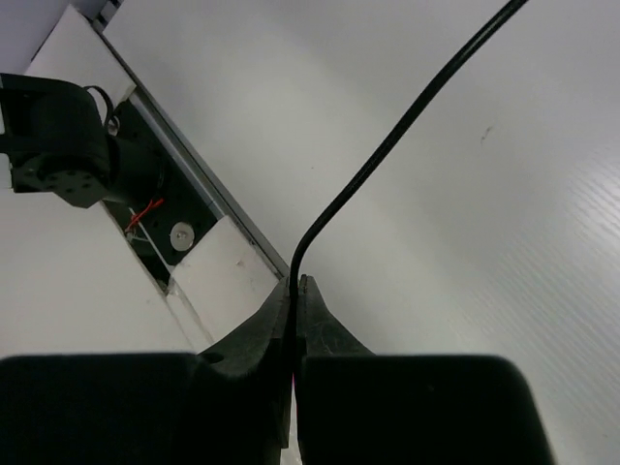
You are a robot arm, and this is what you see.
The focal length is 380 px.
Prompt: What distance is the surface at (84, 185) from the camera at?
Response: The surface at (84, 185) sits about 12.4 in away.

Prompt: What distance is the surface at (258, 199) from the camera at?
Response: The surface at (258, 199) sits about 13.8 in away.

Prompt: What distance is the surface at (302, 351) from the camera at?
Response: The surface at (302, 351) sits about 3.1 in away.

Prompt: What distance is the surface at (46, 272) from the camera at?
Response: The surface at (46, 272) sits about 18.4 in away.

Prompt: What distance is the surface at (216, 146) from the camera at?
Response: The surface at (216, 146) sits about 14.8 in away.

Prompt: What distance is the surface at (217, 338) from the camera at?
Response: The surface at (217, 338) sits about 13.9 in away.

